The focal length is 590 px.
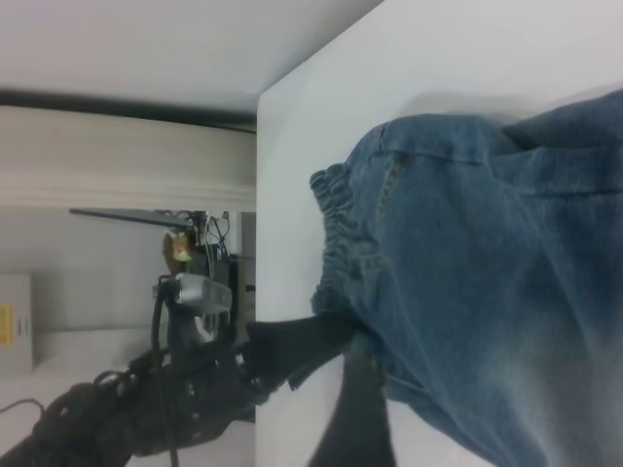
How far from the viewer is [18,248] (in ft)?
11.640

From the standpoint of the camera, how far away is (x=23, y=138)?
895 millimetres

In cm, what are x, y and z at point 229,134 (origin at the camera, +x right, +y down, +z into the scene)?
(-13.2, -17.8, 101.6)

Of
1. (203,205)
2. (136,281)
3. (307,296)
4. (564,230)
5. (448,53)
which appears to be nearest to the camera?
(564,230)

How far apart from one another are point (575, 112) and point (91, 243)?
3.711 meters

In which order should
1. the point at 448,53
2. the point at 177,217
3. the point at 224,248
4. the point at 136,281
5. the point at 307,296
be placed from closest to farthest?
the point at 448,53 → the point at 307,296 → the point at 224,248 → the point at 177,217 → the point at 136,281

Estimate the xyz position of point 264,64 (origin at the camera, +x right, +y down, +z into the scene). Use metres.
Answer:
(-0.053, -0.220, 0.750)

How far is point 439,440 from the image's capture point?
0.426 m

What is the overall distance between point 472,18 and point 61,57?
1.844 ft

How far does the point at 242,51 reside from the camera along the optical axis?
0.697 m

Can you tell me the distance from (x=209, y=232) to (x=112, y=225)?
1712 millimetres

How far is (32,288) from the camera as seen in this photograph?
11.786 ft

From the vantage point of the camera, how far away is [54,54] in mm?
740

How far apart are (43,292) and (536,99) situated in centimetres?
374.3

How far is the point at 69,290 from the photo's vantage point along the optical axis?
367.8cm

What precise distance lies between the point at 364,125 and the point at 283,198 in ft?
0.925

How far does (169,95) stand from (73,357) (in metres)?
3.203

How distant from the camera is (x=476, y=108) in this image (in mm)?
374

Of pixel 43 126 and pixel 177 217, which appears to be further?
pixel 177 217

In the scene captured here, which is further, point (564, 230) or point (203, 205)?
point (203, 205)

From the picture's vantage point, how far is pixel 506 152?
12.47 inches

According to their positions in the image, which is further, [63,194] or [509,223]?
[63,194]

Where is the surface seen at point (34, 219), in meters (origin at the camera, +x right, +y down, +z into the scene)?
(-1.617, -0.114, 3.558)
